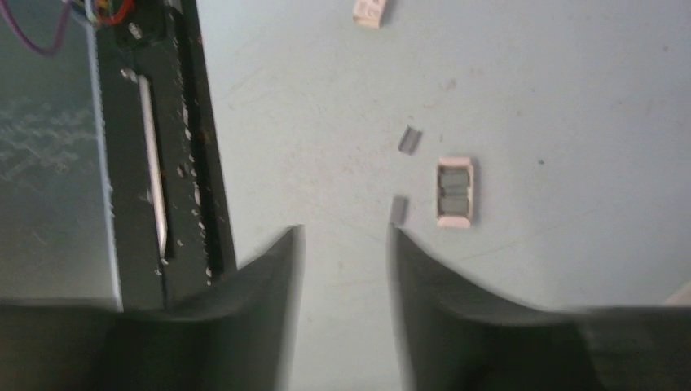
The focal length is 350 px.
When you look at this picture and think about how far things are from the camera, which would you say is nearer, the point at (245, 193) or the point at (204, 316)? the point at (204, 316)
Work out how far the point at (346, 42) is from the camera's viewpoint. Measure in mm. 385 mm
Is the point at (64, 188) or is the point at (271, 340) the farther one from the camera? the point at (64, 188)
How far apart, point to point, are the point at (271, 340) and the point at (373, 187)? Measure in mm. 259 mm
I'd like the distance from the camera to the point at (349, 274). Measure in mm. 356 mm
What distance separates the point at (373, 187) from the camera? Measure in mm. 360 mm
